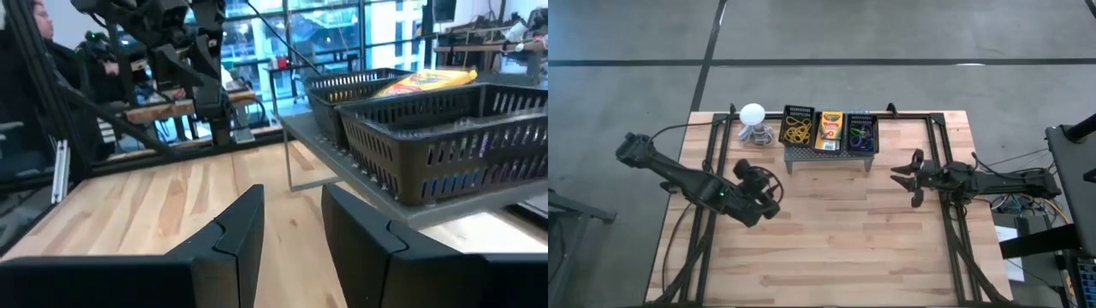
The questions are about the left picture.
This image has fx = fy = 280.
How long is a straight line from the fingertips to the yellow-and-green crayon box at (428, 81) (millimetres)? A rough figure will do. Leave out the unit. 265
